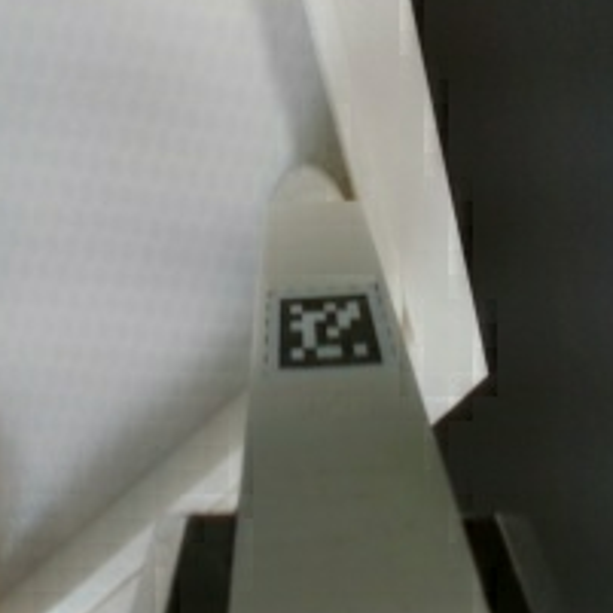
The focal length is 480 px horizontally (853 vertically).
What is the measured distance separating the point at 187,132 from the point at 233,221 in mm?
23

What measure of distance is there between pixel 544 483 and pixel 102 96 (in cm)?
19.6

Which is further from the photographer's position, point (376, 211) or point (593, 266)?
point (593, 266)

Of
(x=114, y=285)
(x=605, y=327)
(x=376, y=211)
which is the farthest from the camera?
(x=605, y=327)

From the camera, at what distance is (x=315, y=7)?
0.457 ft

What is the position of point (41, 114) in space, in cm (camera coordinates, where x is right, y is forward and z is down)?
(-9.0, 16.3, -3.7)

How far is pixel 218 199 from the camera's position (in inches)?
6.81

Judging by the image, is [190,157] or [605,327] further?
[605,327]

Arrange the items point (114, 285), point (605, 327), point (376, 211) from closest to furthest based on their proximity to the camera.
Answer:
point (376, 211), point (114, 285), point (605, 327)

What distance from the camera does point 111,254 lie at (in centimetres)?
17.4

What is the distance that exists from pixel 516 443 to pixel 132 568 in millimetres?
156

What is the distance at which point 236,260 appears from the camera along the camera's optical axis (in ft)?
0.582

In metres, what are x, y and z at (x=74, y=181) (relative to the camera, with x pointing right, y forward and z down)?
(-0.081, 0.168, -0.025)

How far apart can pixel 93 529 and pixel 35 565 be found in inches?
1.03

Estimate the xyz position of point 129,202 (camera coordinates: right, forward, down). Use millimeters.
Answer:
(-63, 171, -21)

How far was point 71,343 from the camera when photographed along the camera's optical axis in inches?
7.03

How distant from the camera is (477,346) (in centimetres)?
16.4

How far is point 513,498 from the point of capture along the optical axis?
0.209 m

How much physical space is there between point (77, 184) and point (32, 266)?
2.4 centimetres

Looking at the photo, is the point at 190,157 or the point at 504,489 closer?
the point at 190,157

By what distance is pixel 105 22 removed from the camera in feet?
0.523

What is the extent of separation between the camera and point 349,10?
14.0 cm

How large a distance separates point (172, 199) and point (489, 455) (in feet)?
0.464
